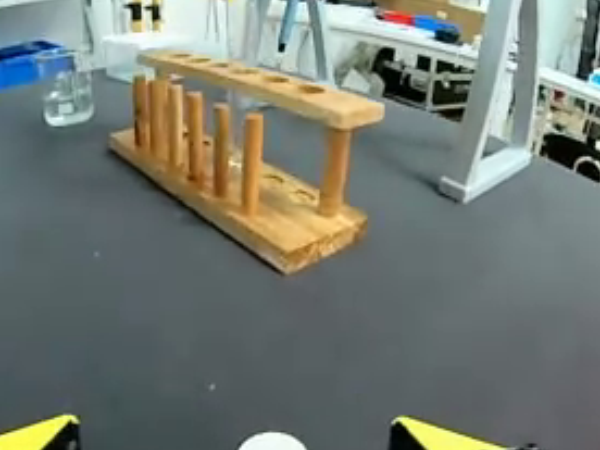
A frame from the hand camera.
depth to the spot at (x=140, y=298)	0.215 m
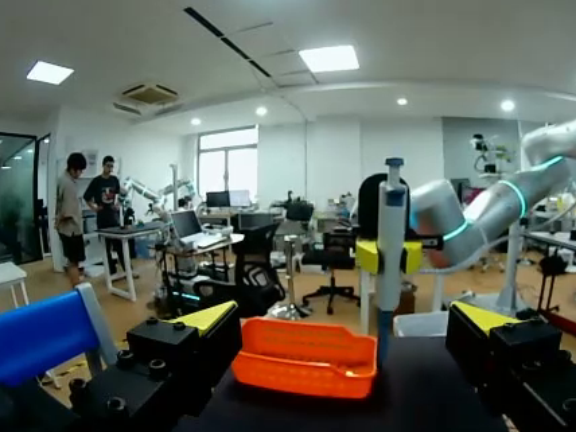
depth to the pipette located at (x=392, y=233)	0.245 m
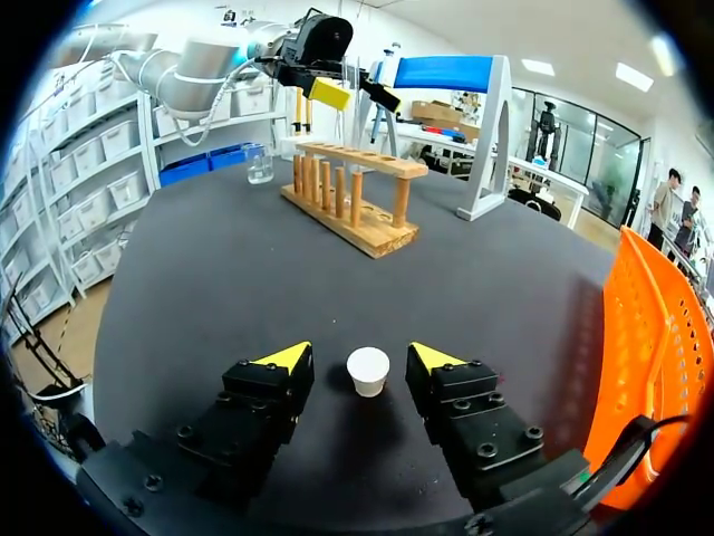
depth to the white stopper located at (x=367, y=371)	0.107 m
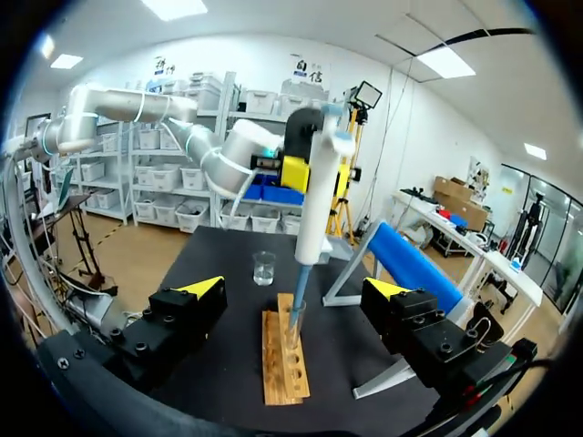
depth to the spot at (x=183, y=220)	1.790 m
